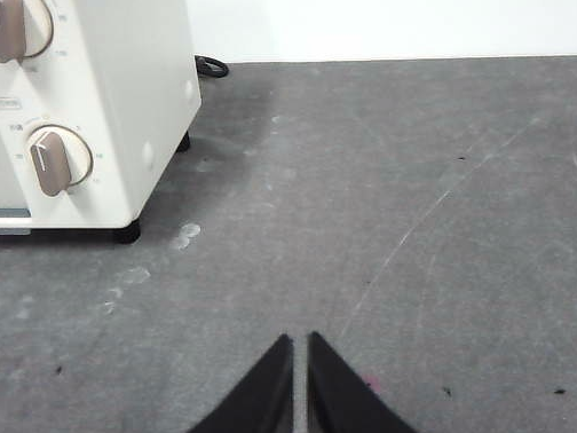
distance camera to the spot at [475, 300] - 29.3 cm.
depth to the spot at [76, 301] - 30.8 cm.
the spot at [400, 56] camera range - 67.2 cm.
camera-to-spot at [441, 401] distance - 23.8 cm.
